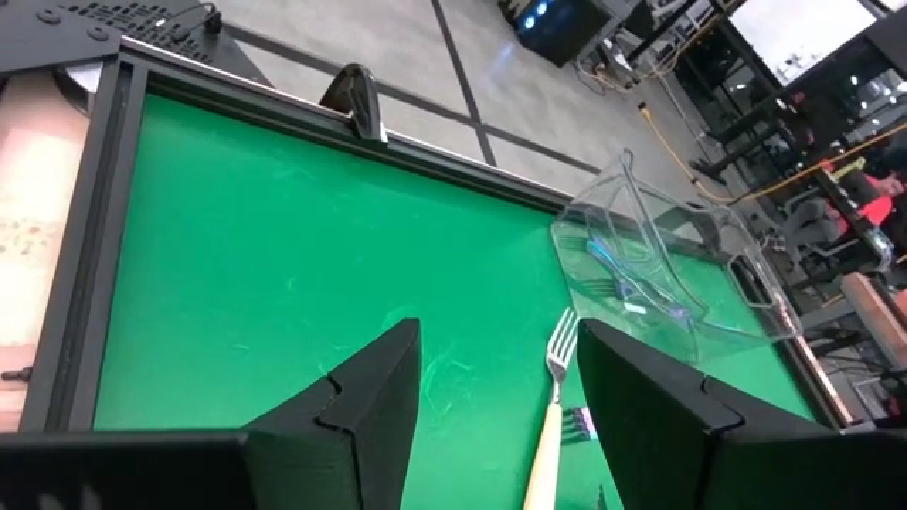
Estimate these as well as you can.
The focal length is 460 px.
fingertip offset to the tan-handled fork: Right by 76 millimeters, down by 144 millimeters and forward by 242 millimeters
